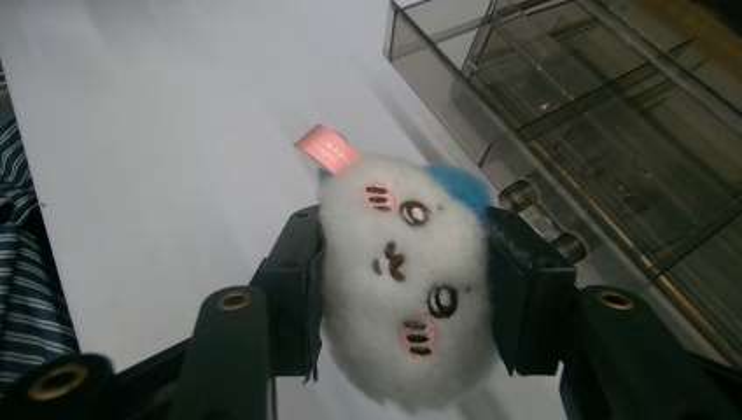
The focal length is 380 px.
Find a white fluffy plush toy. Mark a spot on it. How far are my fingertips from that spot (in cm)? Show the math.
Where the fingertips would meet: pixel (400, 232), depth ≈ 11.2 cm
White fluffy plush toy: pixel (405, 301), depth ≈ 7.3 cm
Forward = object depth - fingertip depth = 7.3 - 11.2 = -3.9 cm
Right of the fingertips ≈ -0.2 cm
Down from the fingertips ≈ 1.1 cm
Total distance = sqrt(forward^2 + right^2 + down^2) = sqrt((-3.9)^2 + (-0.2)^2 + 1.1^2) = 4.1 cm
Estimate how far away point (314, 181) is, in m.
0.230
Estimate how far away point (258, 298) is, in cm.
6.5
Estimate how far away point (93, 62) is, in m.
0.254
